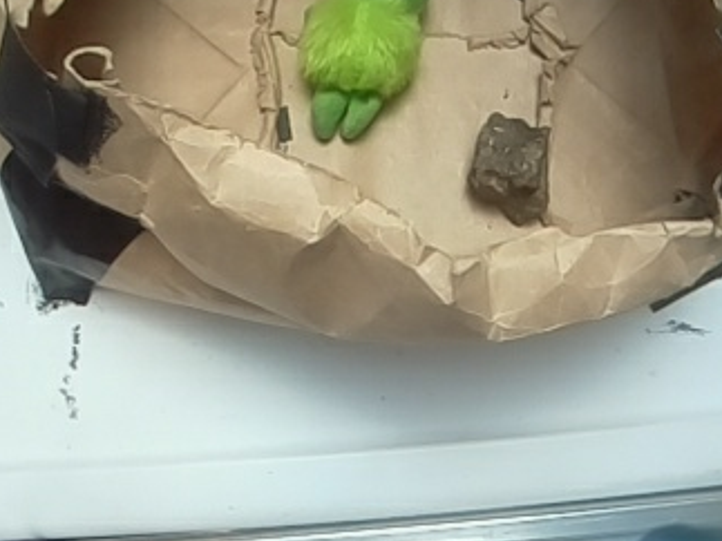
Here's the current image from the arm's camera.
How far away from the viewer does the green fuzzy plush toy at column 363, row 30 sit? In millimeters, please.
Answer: 276 millimeters
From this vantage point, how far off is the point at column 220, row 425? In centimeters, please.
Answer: 28 centimeters
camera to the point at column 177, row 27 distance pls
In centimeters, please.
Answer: 30 centimeters
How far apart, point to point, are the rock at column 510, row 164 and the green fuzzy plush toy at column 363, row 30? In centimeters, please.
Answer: 8 centimeters
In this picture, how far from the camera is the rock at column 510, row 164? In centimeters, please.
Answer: 29 centimeters
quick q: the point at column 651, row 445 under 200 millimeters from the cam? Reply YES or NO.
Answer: NO
